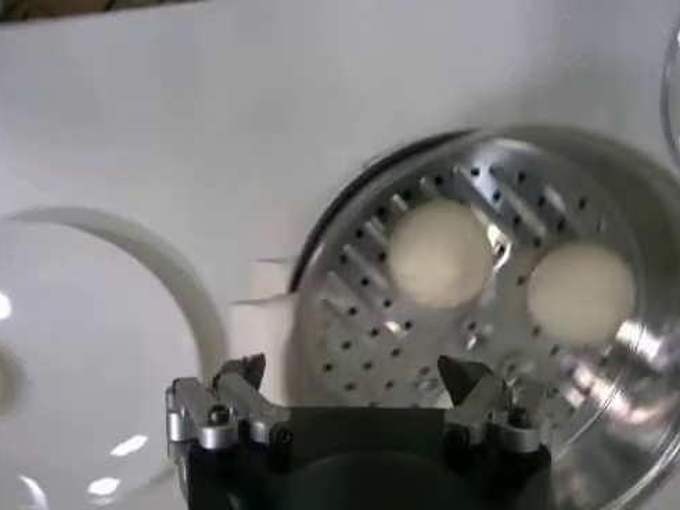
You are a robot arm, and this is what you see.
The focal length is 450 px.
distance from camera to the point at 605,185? 33.5 cm.
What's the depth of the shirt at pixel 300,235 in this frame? I can't tell, because I don't see any shirt.
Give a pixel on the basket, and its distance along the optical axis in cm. 673,277, 33.4 cm
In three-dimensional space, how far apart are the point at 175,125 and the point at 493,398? 39.5 cm.
